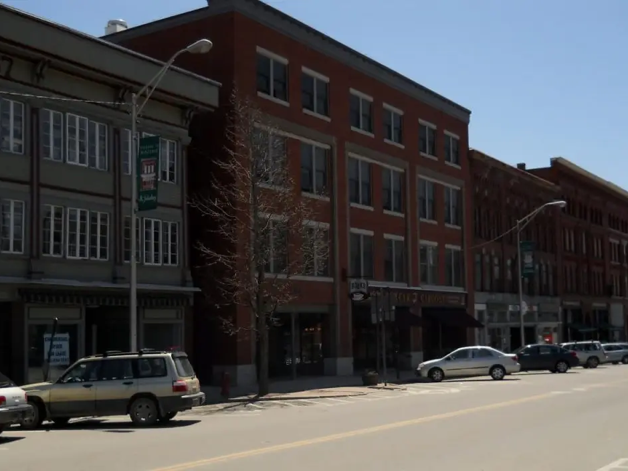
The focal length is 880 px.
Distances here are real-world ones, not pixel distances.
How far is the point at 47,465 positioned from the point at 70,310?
14972 millimetres

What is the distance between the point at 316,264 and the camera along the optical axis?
39.6 meters

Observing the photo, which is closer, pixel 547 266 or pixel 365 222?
pixel 365 222

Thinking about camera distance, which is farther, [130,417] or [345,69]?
[345,69]

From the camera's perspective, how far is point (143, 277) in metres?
31.0

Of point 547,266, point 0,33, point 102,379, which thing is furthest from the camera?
point 547,266

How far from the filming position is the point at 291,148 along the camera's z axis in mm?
38776

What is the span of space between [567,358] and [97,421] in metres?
29.9

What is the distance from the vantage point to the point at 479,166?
189 ft

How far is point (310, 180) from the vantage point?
40.5 m

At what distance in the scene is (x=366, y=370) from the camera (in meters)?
36.4

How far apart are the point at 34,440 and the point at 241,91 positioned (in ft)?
68.0

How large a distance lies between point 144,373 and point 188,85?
15.2 metres

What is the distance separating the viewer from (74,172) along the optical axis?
2845 centimetres

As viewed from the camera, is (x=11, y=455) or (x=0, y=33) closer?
(x=11, y=455)

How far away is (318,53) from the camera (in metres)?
41.4

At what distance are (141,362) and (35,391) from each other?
2.54 m

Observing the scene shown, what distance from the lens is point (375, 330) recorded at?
46.5 m

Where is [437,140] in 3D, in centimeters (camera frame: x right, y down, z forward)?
(738, -568, 5249)

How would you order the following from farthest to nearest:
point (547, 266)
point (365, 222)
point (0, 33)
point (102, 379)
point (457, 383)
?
point (547, 266) > point (365, 222) > point (457, 383) > point (0, 33) > point (102, 379)

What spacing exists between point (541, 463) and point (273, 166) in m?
21.8

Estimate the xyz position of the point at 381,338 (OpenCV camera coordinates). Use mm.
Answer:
(3635, 5560, 47337)

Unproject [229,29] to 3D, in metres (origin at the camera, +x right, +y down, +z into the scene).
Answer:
(-3.45, -8.44, 35.95)
